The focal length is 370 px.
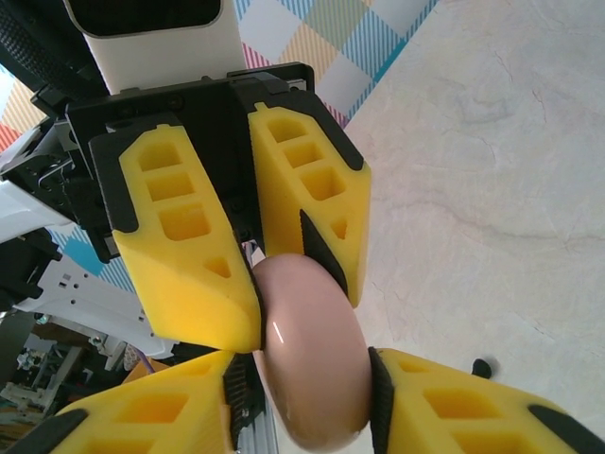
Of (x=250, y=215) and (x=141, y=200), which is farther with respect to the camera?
(x=250, y=215)

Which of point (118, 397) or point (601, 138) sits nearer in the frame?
point (118, 397)

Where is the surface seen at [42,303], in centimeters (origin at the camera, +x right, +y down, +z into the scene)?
(-31.2, 9.1, 44.9)

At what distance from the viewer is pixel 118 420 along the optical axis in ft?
0.20

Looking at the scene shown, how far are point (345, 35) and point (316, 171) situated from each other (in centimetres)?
67.1

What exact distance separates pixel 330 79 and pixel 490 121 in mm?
380

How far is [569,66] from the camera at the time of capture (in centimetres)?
35.5

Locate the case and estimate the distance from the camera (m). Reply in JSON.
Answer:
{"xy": [312, 388], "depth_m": 0.076}

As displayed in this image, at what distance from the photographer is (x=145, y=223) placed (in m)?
0.09

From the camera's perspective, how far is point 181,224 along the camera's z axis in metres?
0.09

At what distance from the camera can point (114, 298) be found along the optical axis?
0.51m

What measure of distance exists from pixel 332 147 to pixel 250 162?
3.5 centimetres

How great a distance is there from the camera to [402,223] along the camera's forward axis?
456mm

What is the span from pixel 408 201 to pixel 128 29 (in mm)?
402

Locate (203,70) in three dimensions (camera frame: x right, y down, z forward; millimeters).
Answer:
(-35, -59, 138)

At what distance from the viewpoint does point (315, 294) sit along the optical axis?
80mm

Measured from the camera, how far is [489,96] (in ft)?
1.39

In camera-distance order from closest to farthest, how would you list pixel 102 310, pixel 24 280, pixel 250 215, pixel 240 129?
pixel 240 129
pixel 250 215
pixel 24 280
pixel 102 310
